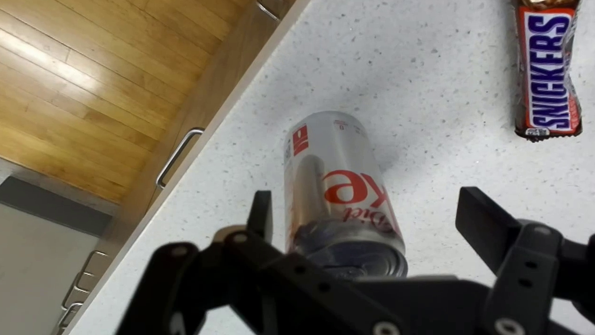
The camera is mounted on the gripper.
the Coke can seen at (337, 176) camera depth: 17 centimetres
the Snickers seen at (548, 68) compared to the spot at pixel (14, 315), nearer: The Snickers seen at (548, 68)
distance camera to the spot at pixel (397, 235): 16 centimetres
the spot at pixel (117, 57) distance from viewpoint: 107 centimetres
